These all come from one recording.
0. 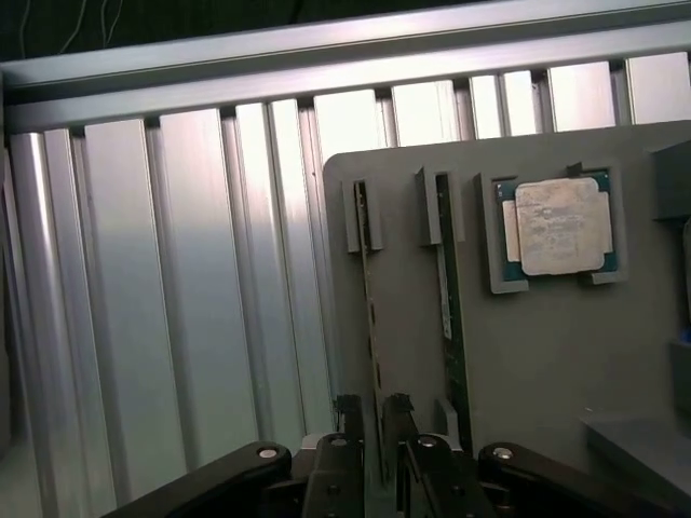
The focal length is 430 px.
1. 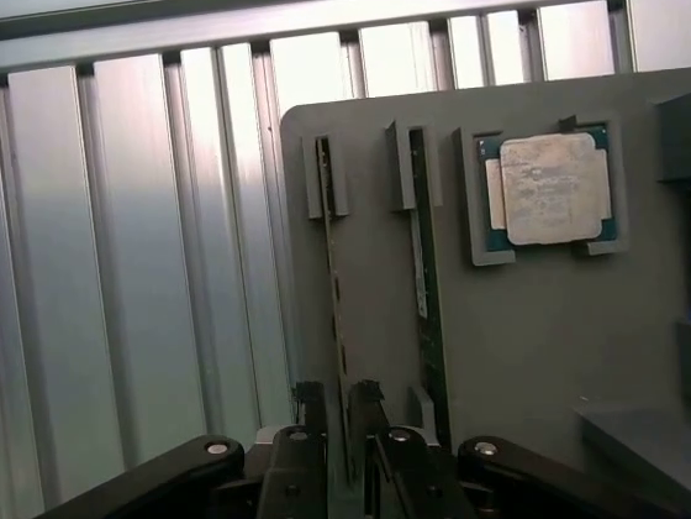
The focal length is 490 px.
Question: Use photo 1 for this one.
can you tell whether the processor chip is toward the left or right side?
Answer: right

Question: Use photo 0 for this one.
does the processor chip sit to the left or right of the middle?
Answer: right

